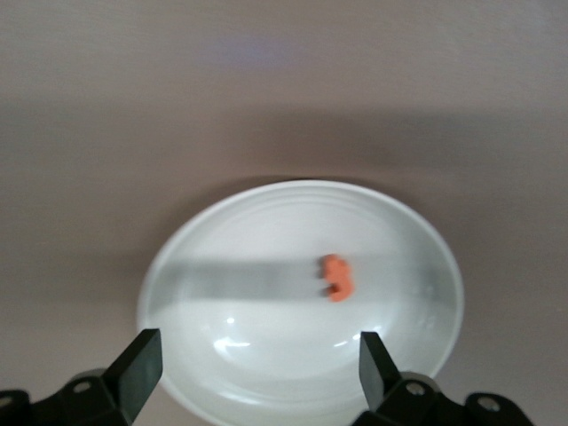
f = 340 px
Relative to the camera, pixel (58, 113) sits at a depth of 18.0 centimeters.
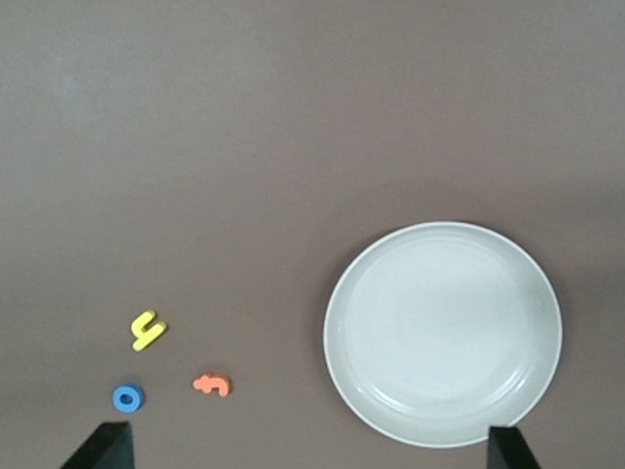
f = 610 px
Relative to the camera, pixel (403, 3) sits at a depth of 47.5 centimeters.
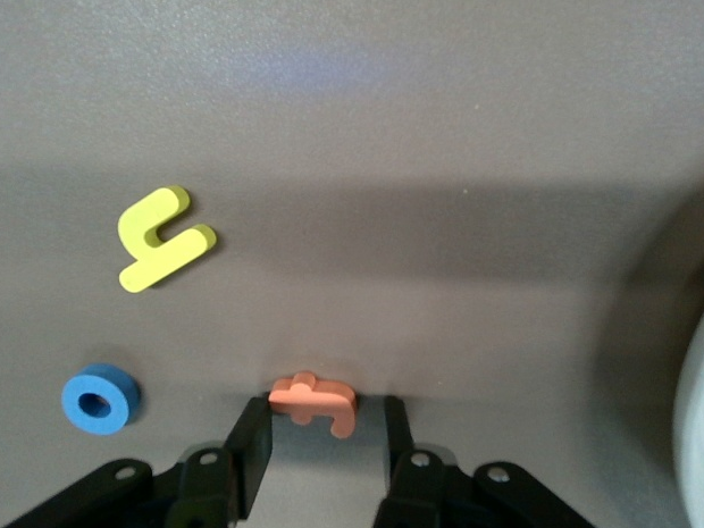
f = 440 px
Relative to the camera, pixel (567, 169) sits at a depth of 12.9 centimeters.
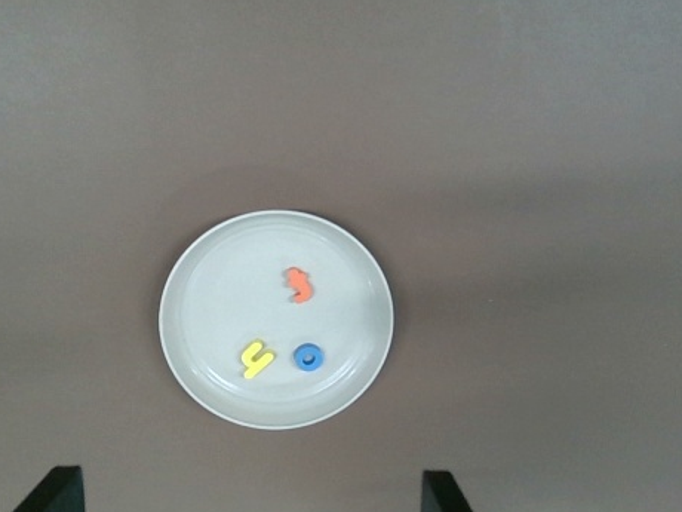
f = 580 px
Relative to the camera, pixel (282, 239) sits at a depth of 48.4 centimeters.
